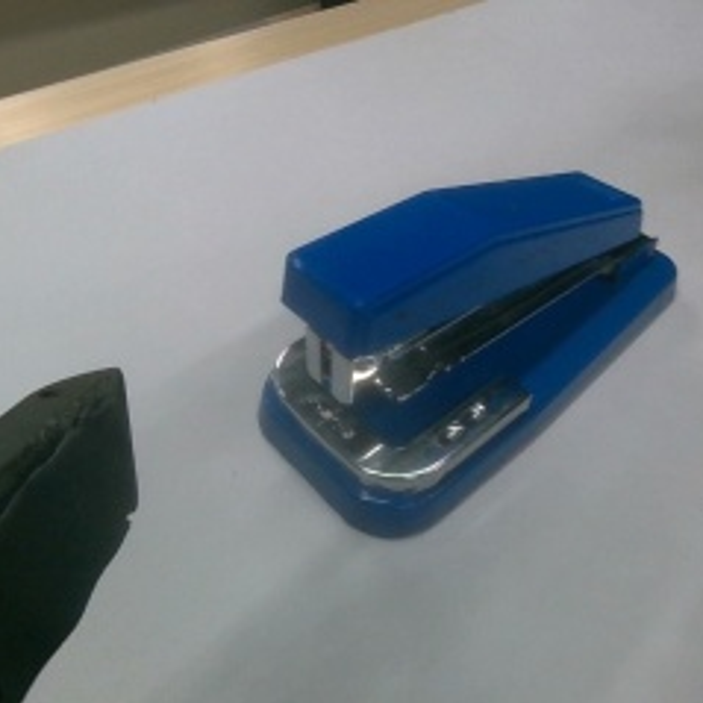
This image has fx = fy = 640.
**real length of the shared blue stapler in mm? Number only.**
114

**Could you tell me whether the blue top cover would fit into a gap 10 millimeters wide?**
no

